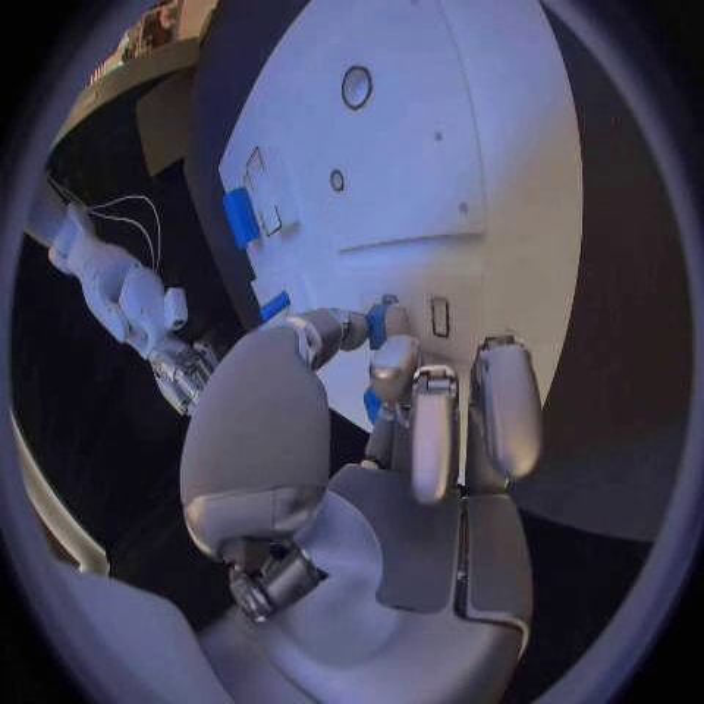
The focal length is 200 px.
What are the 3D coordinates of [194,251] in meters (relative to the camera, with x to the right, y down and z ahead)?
(-0.475, -0.243, 0.448)

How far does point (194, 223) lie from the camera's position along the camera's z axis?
0.427 m

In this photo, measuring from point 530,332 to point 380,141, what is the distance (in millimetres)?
121

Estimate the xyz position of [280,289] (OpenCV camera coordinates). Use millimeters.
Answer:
(-100, -70, 257)

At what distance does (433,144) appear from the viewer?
7.1 cm

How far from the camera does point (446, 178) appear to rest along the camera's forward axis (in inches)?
3.03

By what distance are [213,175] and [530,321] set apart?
1.558 feet

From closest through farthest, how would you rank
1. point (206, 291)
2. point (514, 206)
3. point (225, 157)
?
point (514, 206)
point (225, 157)
point (206, 291)

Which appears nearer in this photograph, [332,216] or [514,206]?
[514,206]

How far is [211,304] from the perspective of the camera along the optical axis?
52.5 centimetres

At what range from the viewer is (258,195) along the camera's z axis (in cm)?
16.9

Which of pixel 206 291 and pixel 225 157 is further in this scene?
pixel 206 291

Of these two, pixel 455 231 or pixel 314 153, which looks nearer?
pixel 455 231

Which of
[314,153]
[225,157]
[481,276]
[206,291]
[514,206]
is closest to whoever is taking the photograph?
[514,206]

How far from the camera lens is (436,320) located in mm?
125

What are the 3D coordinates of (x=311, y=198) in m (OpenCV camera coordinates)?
(-0.036, -0.106, 0.148)

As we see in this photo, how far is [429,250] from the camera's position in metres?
0.109

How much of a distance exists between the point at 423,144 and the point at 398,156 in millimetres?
15

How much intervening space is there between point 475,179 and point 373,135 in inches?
2.34

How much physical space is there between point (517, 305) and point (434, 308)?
0.169 ft

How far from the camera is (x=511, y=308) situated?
9.0cm

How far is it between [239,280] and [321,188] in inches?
14.00

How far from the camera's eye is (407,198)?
9.6cm
